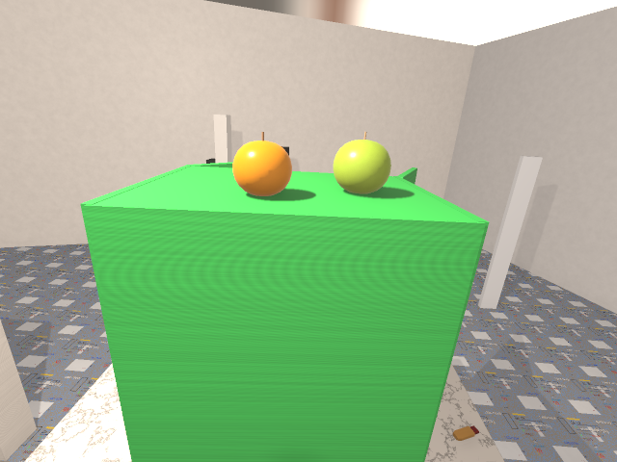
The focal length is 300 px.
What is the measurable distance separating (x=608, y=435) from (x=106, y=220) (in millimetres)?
2366

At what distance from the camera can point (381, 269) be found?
32.8 cm

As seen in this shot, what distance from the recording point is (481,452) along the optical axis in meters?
0.51

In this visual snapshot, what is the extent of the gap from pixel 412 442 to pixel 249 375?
0.25 m

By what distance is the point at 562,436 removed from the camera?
1.51m

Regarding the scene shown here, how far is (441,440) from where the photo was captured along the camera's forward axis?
1.717 feet

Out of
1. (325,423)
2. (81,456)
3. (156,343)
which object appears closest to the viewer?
(156,343)

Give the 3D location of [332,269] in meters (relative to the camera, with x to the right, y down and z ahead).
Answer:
(0.026, 0.041, 0.326)

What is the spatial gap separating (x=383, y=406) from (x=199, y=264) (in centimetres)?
30.1

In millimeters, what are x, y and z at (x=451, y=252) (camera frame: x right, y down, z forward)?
(155, 23, 325)

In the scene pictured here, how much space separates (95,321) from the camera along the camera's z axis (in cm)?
212.9

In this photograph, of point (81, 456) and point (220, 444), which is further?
point (81, 456)

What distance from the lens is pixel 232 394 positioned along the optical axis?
1.245 feet

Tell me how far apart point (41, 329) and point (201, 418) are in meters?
2.36

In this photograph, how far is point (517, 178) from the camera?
7.280 ft

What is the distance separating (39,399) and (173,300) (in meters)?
1.89

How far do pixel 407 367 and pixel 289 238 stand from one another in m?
0.23

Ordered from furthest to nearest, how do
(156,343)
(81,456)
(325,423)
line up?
1. (81,456)
2. (325,423)
3. (156,343)

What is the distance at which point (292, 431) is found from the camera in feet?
1.33

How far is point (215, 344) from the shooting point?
0.35m

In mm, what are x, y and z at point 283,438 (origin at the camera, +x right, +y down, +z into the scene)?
(-33, 283, 409)
